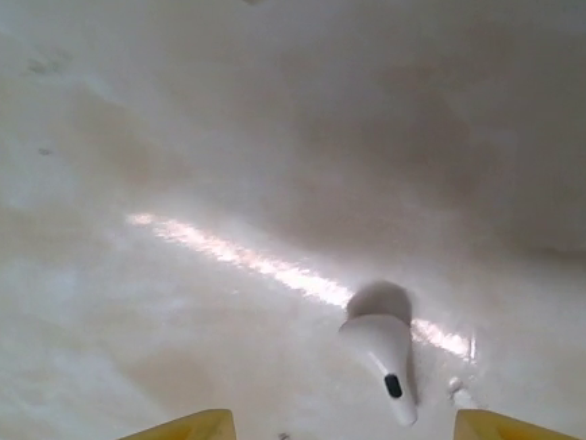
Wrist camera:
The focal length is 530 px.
end effector approach distance the white stemmed earbud (cm): 3.3
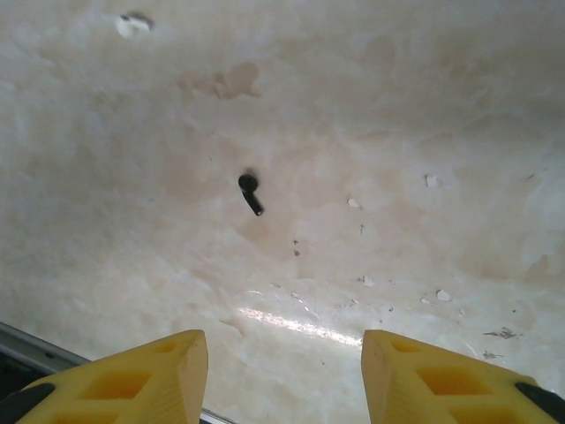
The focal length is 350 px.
end effector approach distance the black earbud (cm): 18.0
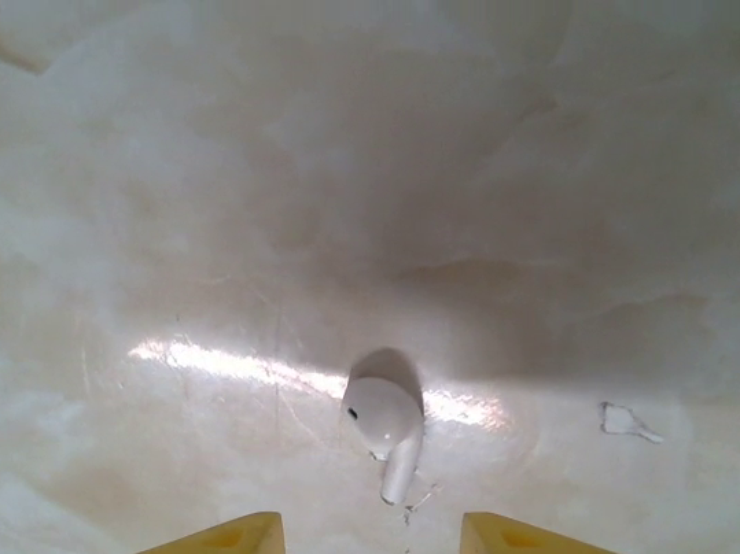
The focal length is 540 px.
end effector approach distance the white earbud (cm): 3.0
